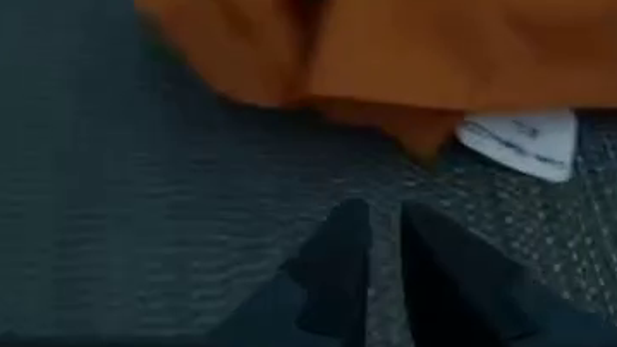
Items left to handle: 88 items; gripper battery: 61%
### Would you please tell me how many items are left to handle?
There are 88 items left to handle.

### From the camera, how far is the white tag at x=519, y=140?
about 0.224 m

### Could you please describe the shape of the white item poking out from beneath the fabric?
Flat with a rounded edge

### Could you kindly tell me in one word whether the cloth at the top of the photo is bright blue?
Orange

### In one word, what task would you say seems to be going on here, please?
Grasping

### Can you tell how far the spot at x=88, y=164 is from the camera?
about 0.234 m

